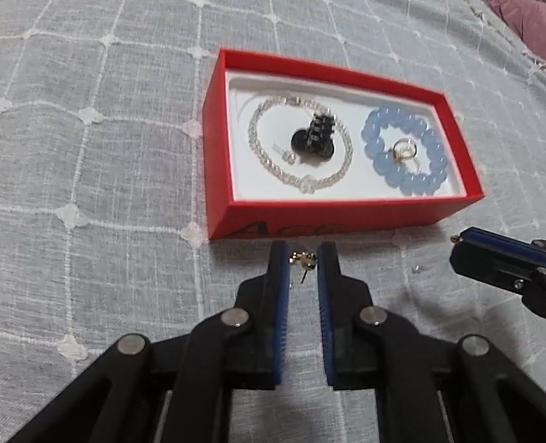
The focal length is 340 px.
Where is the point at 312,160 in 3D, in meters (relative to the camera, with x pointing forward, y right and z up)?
(0.189, 0.023, 0.035)

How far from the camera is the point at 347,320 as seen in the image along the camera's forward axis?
83 mm

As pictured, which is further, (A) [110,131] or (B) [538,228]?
(B) [538,228]

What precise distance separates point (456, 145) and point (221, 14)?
0.750 feet

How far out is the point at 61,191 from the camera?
163 mm

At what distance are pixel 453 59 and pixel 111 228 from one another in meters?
0.456

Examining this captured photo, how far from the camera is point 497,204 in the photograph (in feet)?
0.952

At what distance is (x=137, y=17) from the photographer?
0.223 meters

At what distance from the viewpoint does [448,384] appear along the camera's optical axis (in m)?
0.065

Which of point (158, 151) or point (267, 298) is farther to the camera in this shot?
point (158, 151)

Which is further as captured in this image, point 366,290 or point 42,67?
point 42,67

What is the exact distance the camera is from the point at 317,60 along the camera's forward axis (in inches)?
10.76

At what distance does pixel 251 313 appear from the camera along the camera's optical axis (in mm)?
87

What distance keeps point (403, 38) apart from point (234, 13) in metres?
0.221

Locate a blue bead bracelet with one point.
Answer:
[425, 174]

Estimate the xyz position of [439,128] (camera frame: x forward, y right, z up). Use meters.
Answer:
(0.231, 0.130, 0.070)

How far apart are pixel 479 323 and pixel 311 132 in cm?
20.8

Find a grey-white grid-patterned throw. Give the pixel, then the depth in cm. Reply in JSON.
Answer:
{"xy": [44, 98], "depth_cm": 17.4}

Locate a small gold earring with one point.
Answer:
[302,260]

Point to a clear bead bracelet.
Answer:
[262, 153]

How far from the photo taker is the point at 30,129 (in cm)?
16.5

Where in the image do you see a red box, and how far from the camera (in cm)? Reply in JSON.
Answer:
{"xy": [332, 220], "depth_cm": 18.3}
